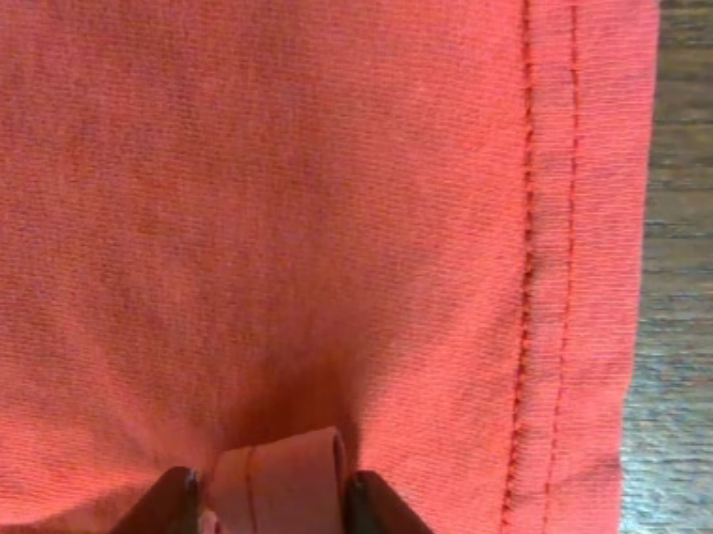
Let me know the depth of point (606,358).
10.1 cm.

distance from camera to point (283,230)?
9.3 cm.

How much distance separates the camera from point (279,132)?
9.0 cm.

